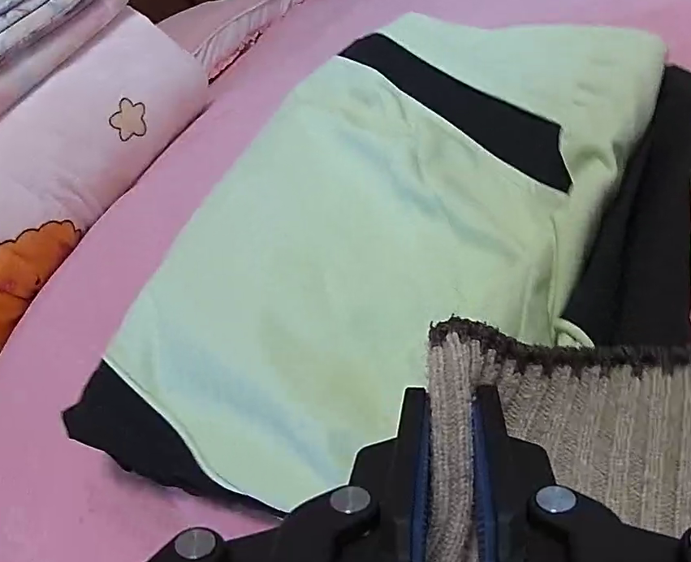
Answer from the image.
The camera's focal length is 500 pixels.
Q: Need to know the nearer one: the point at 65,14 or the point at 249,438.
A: the point at 249,438
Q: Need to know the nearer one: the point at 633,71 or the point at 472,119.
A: the point at 633,71
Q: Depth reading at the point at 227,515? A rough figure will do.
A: about 18 cm
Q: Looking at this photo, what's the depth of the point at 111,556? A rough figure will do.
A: about 19 cm
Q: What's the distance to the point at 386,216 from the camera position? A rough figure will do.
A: about 20 cm
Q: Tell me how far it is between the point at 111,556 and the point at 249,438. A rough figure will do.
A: about 12 cm
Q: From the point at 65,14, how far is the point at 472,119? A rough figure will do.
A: about 63 cm
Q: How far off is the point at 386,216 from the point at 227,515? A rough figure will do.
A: about 14 cm
